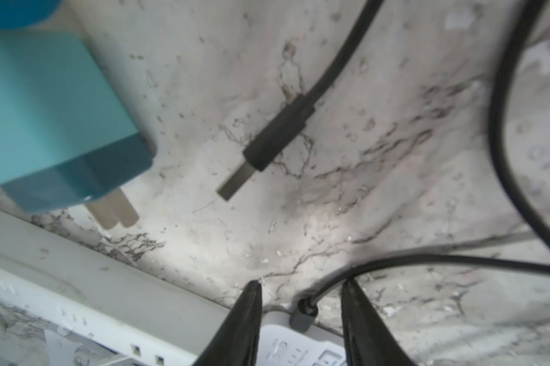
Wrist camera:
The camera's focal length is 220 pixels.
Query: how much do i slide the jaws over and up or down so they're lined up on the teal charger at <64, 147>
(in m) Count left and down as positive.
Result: (+0.065, -0.066)
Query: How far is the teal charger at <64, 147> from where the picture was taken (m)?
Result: 0.061
